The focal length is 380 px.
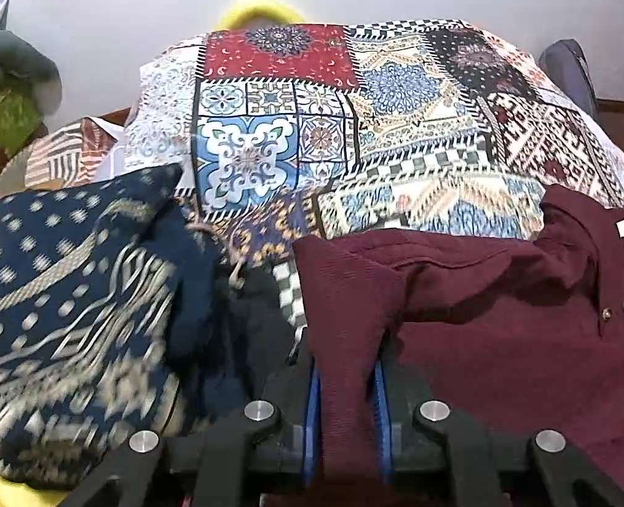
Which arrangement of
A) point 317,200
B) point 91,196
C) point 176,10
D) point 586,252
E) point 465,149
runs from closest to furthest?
1. point 586,252
2. point 91,196
3. point 317,200
4. point 465,149
5. point 176,10

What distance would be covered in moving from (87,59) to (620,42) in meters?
2.33

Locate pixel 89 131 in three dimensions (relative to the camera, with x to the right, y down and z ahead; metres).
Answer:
(-0.536, -0.281, 0.754)

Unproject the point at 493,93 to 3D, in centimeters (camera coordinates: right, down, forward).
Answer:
(25.7, -22.9, 46.1)

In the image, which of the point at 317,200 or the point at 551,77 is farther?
the point at 551,77

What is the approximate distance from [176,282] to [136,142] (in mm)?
328

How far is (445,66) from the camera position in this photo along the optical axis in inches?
21.11

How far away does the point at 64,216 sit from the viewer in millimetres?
237

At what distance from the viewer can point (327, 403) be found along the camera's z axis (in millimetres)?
89

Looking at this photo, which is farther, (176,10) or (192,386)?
(176,10)

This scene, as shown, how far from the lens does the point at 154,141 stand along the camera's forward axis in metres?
0.44

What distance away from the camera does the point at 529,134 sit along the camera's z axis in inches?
17.17

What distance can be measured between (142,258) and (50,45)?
1502mm

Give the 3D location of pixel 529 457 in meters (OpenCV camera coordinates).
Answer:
(0.043, 0.042, 0.059)

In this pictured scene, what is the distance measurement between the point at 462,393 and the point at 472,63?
0.55 meters

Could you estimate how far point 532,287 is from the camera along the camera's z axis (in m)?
0.19

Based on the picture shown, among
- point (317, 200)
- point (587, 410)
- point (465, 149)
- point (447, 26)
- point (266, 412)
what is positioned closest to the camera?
point (266, 412)

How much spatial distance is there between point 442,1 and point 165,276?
1.39m

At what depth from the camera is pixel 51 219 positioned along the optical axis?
23.2cm

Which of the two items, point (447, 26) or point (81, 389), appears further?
point (447, 26)

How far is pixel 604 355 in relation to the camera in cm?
16.5

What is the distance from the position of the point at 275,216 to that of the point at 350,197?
0.08m

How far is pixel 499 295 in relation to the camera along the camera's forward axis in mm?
191
